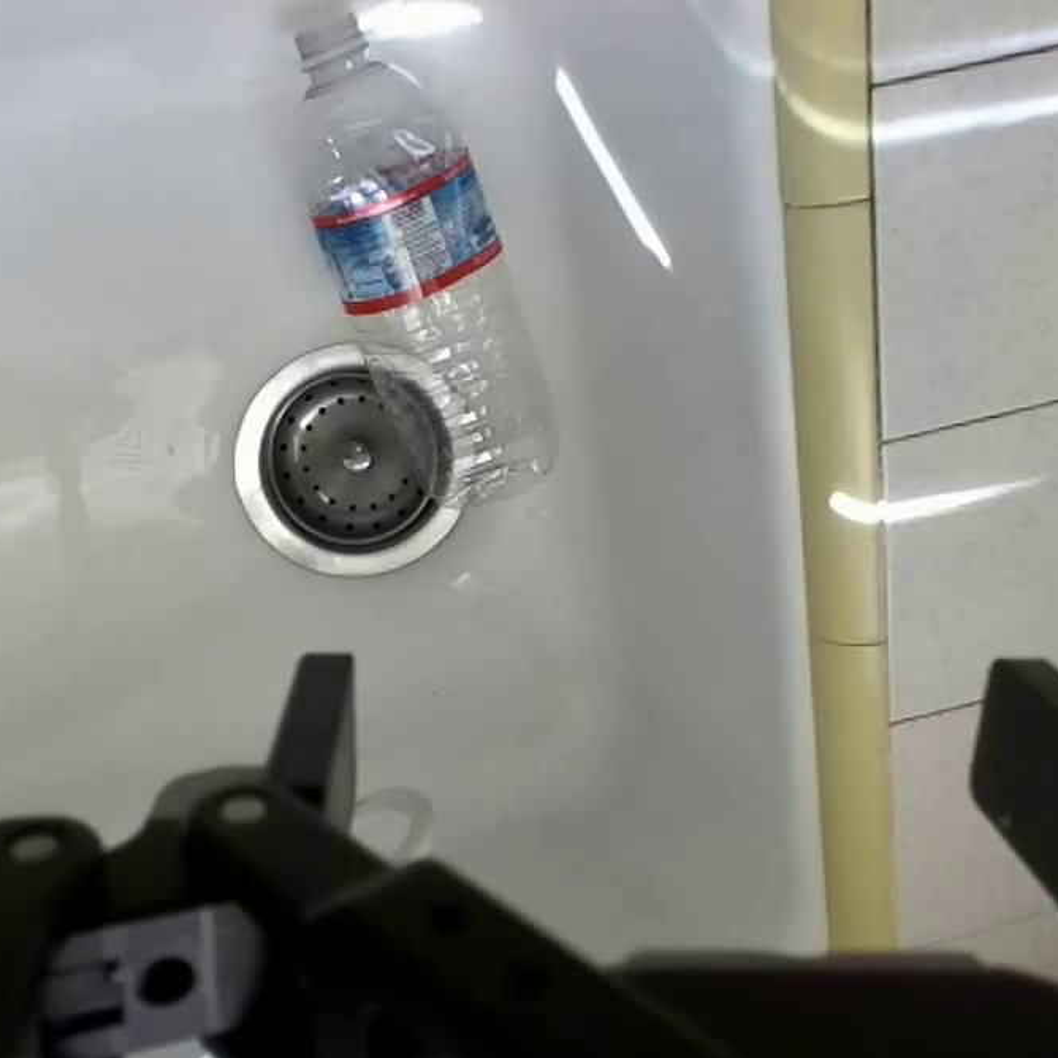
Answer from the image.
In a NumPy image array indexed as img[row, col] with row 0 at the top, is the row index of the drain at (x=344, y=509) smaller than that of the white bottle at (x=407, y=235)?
no
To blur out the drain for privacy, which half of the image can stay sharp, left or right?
right
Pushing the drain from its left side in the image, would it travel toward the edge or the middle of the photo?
the middle
